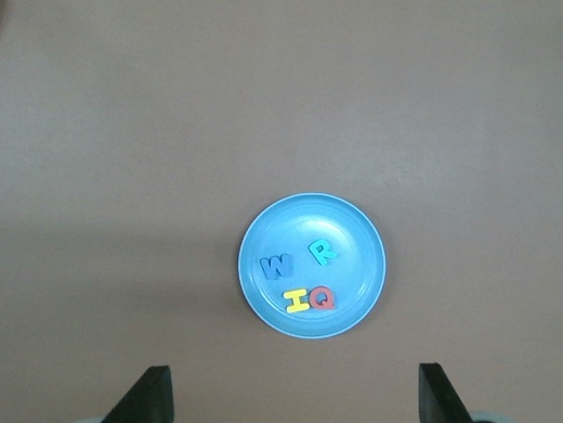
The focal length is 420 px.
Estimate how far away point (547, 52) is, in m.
0.58
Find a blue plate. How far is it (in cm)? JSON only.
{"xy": [313, 259], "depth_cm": 58.2}
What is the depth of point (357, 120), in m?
0.58
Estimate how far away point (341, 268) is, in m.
0.58
